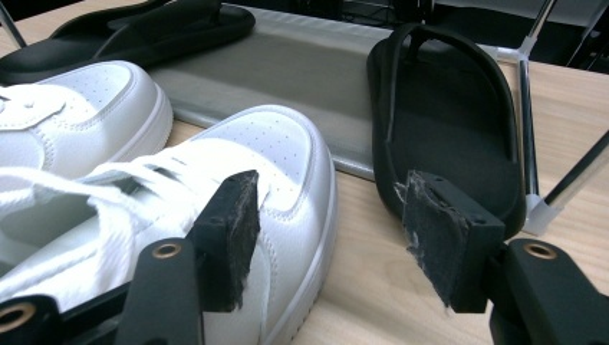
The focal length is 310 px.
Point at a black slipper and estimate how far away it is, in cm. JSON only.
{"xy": [443, 107], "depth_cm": 25.3}
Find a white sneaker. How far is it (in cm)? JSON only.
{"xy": [282, 154], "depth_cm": 16.7}
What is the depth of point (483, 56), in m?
0.24
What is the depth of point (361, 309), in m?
0.17
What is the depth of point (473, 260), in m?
0.07
